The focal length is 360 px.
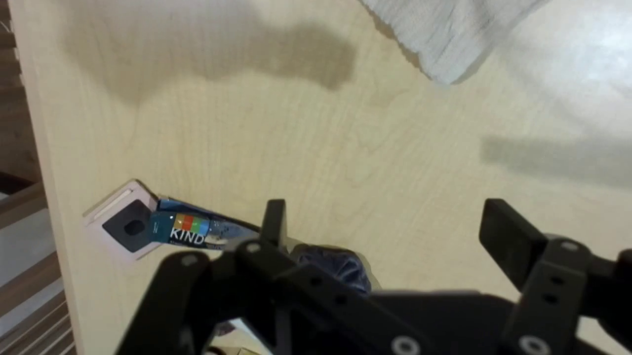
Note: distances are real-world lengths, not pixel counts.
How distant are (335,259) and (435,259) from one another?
0.339ft

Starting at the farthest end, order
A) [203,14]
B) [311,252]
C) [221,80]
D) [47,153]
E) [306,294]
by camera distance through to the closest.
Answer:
[47,153]
[311,252]
[221,80]
[203,14]
[306,294]

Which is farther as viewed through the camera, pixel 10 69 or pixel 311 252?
pixel 10 69

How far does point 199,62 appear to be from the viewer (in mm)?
329

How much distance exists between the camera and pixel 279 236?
127 millimetres

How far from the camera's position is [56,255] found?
0.73m

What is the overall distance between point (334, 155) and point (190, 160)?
0.16 meters

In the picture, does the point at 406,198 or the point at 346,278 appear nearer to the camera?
the point at 406,198

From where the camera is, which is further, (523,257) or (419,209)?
(419,209)

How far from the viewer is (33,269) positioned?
70.3cm

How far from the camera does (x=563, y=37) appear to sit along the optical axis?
253 millimetres

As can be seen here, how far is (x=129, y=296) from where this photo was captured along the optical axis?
0.52 m

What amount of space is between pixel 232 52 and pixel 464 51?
0.19m

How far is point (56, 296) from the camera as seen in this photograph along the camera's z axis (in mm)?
782

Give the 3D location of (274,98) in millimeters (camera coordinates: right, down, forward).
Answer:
(-40, -73, 330)

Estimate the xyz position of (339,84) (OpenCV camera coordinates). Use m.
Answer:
(0.018, -0.081, 0.311)

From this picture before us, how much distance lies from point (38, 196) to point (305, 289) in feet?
2.62

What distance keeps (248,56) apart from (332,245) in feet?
0.70

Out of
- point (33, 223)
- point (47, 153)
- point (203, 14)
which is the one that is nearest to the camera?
point (203, 14)

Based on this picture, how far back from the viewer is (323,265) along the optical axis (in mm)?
392

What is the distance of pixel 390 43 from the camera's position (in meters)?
0.29

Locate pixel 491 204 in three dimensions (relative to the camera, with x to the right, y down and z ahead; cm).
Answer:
(7.3, 1.1, 15.4)

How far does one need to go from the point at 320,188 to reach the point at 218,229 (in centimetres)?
12.7
